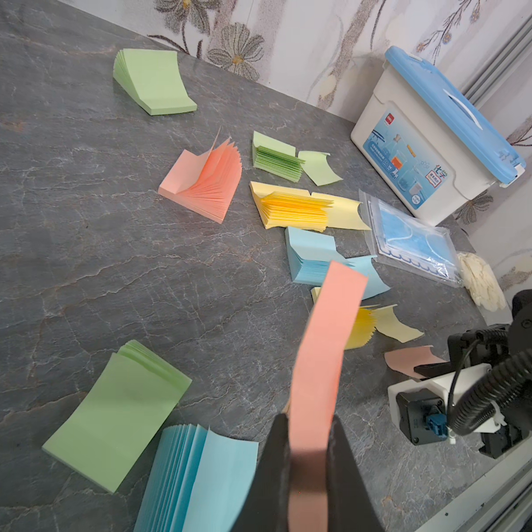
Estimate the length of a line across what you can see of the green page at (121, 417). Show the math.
Actual size ~ 4.9 cm
Edges: (88, 394), (151, 438)
Apparent size = sqrt((151 - 88)**2 + (438 - 394)**2) = 77 px
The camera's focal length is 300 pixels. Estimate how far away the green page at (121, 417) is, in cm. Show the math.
Distance from the camera = focal length * actual size / apparent size = 300 * 4.9 / 77 = 19.1 cm
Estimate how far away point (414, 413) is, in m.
0.23
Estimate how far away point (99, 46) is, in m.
0.41
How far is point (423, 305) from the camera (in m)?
0.48
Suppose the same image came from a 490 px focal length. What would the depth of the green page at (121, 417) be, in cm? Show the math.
Distance from the camera = focal length * actual size / apparent size = 490 * 4.9 / 77 = 31.2 cm
